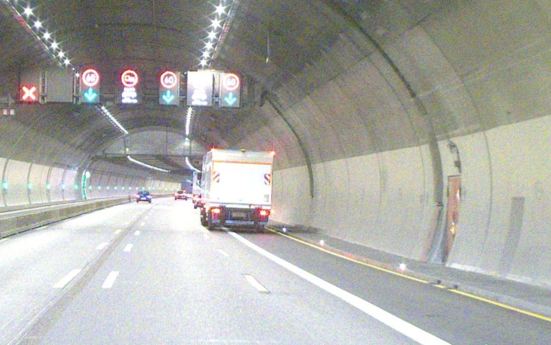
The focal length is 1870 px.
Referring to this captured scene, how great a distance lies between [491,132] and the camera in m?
40.8

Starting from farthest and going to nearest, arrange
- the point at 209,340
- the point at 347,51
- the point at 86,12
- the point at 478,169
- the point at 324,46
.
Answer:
the point at 86,12
the point at 324,46
the point at 347,51
the point at 478,169
the point at 209,340

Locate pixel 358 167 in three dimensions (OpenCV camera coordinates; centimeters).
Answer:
(318, -19, 7208)

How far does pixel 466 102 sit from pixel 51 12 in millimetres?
27283

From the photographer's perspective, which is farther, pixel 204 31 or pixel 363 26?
pixel 204 31

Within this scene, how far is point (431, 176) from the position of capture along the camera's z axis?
169ft

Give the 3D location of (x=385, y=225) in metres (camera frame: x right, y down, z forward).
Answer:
(3.57, 1.70, 61.31)

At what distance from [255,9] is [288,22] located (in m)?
1.40

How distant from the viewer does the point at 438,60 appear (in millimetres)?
42977

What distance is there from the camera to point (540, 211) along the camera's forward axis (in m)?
35.9

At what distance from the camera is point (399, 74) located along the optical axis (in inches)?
1956

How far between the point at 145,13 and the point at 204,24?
112 inches

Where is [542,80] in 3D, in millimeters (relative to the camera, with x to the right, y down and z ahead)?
(4756, -1617, 33707)

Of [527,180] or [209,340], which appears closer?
[209,340]

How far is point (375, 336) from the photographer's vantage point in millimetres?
20500

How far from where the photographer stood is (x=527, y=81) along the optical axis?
35.1 metres

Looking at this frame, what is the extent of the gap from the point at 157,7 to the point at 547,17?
3973 cm

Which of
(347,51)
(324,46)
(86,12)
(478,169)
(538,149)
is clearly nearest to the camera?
(538,149)

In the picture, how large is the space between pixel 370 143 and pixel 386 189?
3456 mm

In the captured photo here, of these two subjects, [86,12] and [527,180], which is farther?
[86,12]

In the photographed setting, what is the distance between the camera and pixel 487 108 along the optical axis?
40.3 m

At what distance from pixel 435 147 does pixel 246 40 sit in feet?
80.1

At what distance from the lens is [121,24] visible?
77.3 meters
